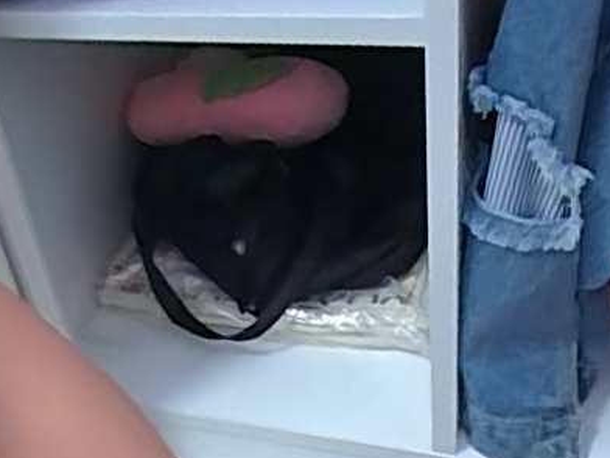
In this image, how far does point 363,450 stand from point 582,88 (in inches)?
13.86

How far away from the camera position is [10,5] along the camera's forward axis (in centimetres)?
57.7

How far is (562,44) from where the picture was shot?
1.633 feet

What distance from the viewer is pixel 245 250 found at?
814 millimetres

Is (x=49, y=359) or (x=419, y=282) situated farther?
(x=419, y=282)

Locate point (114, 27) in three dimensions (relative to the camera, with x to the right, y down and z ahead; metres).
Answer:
(-0.119, -0.126, 0.569)

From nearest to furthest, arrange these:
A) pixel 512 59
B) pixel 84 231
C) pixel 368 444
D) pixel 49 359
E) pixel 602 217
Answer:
pixel 49 359
pixel 512 59
pixel 602 217
pixel 368 444
pixel 84 231

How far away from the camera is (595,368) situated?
694mm

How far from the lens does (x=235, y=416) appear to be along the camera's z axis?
78.2 centimetres

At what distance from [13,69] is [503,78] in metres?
0.55

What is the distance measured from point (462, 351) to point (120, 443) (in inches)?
14.97

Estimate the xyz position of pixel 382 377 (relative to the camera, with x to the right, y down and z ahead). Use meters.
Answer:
(0.066, 0.127, 0.794)

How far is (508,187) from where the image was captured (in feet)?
1.88

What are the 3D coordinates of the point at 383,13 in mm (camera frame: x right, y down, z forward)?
(44, -120, 515)

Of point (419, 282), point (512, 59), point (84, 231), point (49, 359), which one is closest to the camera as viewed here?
point (49, 359)

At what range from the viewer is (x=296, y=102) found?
0.88 m

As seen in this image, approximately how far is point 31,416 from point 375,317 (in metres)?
0.52

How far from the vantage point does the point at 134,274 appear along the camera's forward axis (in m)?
0.90

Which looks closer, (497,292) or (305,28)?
(305,28)

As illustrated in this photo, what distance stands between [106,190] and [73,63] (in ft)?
0.44

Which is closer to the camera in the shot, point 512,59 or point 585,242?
point 512,59

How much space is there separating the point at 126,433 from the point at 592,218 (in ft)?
1.18

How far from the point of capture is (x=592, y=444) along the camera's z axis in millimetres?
735
